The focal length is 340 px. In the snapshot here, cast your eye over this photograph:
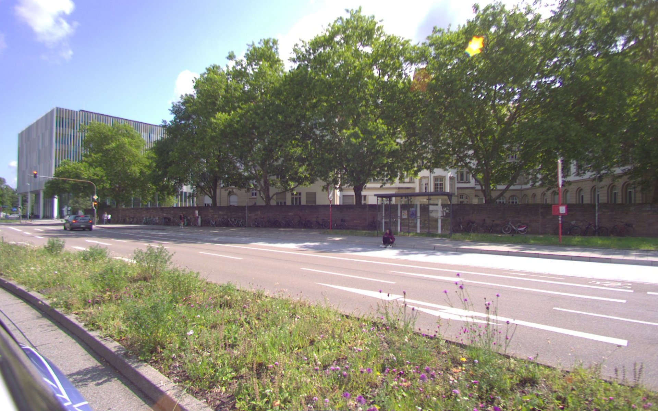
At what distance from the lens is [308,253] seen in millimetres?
14432

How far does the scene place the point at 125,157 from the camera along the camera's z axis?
167 ft

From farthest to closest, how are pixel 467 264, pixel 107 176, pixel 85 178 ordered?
pixel 107 176 > pixel 85 178 > pixel 467 264

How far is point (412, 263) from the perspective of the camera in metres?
11.4

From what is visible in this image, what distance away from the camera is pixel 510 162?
28.5 metres

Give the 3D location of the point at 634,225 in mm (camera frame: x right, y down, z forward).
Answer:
(21389, 1397, 23514)

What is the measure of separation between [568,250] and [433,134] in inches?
448

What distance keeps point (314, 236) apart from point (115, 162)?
43972mm

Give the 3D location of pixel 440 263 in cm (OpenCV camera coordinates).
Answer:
(393, 195, 1155)

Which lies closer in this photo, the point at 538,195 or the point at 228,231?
the point at 228,231

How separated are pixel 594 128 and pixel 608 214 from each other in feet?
24.0

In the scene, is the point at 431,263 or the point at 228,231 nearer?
the point at 431,263

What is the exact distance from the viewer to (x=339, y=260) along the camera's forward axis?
1209 cm

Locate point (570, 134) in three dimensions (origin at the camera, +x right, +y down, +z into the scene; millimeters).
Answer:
(13912, -3824, 19256)

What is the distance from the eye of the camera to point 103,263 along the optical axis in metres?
8.19

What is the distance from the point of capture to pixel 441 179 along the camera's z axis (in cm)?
5493

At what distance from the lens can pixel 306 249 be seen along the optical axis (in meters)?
16.9

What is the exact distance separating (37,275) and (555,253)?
48.7 feet

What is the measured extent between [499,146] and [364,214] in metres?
11.8

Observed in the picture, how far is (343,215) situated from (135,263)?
2221cm

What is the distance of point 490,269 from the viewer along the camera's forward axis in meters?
10.0

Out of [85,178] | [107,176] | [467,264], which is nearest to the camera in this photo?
[467,264]

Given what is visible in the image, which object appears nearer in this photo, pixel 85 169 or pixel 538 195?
pixel 85 169
